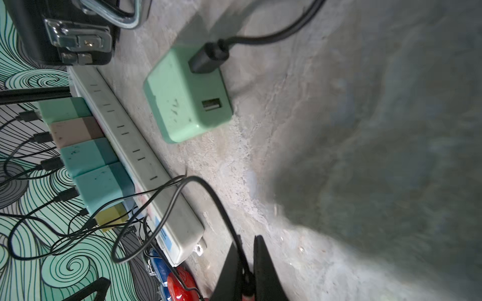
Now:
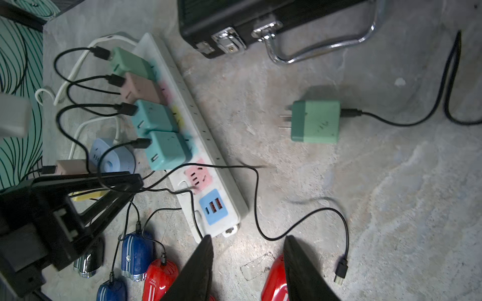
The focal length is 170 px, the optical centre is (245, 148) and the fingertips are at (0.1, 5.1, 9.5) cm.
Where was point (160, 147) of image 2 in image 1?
[81, 193]
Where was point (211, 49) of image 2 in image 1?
[85, 55]
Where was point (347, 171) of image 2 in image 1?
[269, 165]
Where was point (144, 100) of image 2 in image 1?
[67, 146]
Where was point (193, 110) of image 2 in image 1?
[123, 130]
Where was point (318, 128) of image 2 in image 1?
[173, 115]
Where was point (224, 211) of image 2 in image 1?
[168, 239]
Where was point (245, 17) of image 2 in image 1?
out of view
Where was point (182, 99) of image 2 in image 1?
[107, 124]
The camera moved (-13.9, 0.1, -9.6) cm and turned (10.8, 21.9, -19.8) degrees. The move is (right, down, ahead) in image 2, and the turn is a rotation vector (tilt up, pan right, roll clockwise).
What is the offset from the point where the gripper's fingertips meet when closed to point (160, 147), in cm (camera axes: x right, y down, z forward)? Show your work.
Same point in image 1: (81, 193)
Lens distortion: small
With the camera's turn undone = (81, 193) rotated by (-10.8, -21.9, 19.8) degrees = (-178, 151)
Shift in x = -178 - 160 = -338 px
Pixels from centre = -178 - 245 = -423 px
Depth = (focal length · move right - pixels from centre · move ahead) / shift = (170 · (-13.9) - (-423) · (-9.6)) / (-338) = (-2363 - 4060.8) / (-338) = -6423.8 / (-338) = 19.0 cm
Right of the camera = (x - centre x) · depth / focal length = (160 - 245) · 19.0 / 170 = -9.5 cm
Down from the camera = (y - centre y) · depth / focal length = (147 - 148) · 19.0 / 170 = -0.1 cm
Offset = (right, down, depth) - fingertips = (-9.5, -0.1, 19.0) - (0.1, 5.1, 9.5) = (-9.6, -5.2, 9.5) cm
Between the fingers? no
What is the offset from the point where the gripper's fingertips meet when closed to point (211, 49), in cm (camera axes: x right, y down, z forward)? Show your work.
Same point in image 1: (85, 55)
Lens distortion: small
With the camera's turn undone = (85, 55) rotated by (-10.8, -21.9, 19.8) degrees = (0, -22)
Shift in x = 0 - 211 = -211 px
Pixels from centre = 0 - 245 = -245 px
Depth = (focal length · move right - pixels from centre · move ahead) / shift = (170 · (-13.9) - (-245) · (-9.6)) / (-211) = (-2363 - 2352) / (-211) = -4715 / (-211) = 22.3 cm
Right of the camera ≈ -4.5 cm
Down from the camera ≈ -12.2 cm
Offset = (right, down, depth) - fingertips = (-4.5, -12.2, 22.3) - (0.1, 5.1, 9.5) = (-4.6, -17.3, 12.8) cm
Between the fingers? no
